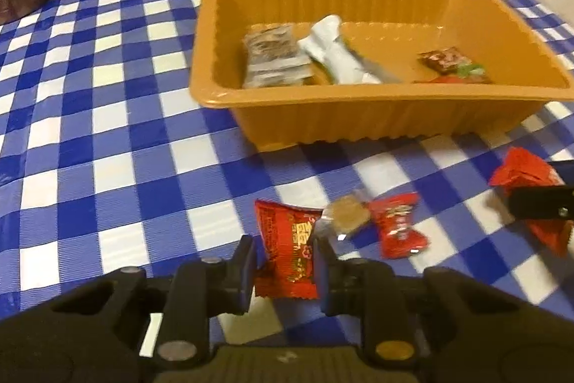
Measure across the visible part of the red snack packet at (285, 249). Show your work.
Physical size ≈ 3.9 cm
Opposite edges: (283, 297), (288, 206)
Apparent size = √((288 - 283)² + (297 - 206)²) = 91 px
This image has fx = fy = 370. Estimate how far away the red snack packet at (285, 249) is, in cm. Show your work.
Distance = focal length · physical size / apparent size = 370 · 3.9 / 91 = 15.9 cm
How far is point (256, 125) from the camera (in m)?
0.219
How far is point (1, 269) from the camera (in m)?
0.167
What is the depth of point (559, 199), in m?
0.152
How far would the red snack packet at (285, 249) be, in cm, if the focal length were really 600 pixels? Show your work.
Distance = focal length · physical size / apparent size = 600 · 3.9 / 91 = 25.7 cm
